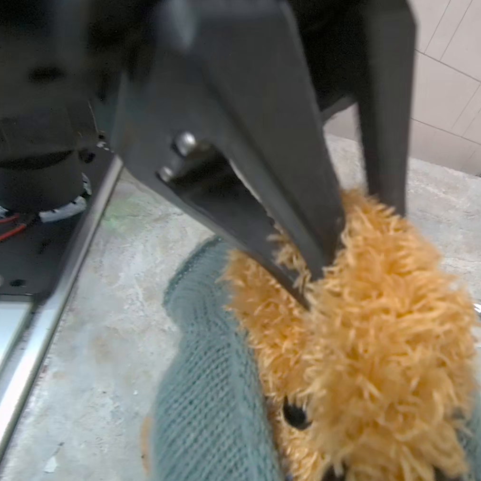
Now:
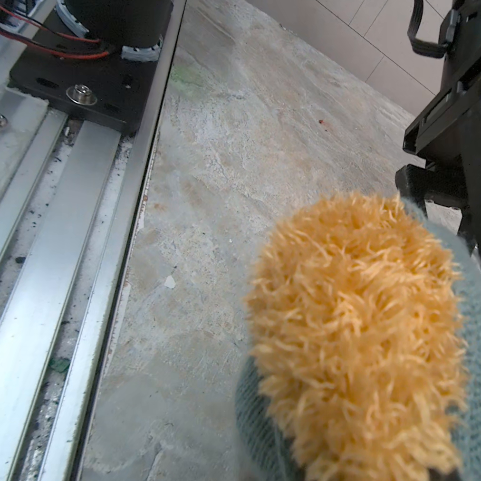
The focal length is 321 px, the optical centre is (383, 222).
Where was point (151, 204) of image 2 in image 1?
[49, 374]
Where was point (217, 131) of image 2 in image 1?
[146, 263]
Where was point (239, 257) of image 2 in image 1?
[142, 410]
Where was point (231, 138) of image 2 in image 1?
[160, 265]
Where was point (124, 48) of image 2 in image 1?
[41, 214]
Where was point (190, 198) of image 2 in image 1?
[96, 354]
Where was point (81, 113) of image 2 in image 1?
out of view
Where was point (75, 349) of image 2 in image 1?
out of view
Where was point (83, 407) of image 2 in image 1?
out of view
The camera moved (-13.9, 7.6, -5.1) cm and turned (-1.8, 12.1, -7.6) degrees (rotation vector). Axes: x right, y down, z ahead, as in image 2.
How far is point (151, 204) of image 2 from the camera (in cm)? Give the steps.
Same point in image 1: (49, 374)
Lens distortion: small, but non-square pixels can throw off triangulation
Estimated depth ≈ 23.7 cm
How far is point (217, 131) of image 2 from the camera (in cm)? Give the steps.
Same point in image 1: (146, 263)
Lens distortion: small, but non-square pixels can throw off triangulation
Estimated depth ≈ 31.6 cm
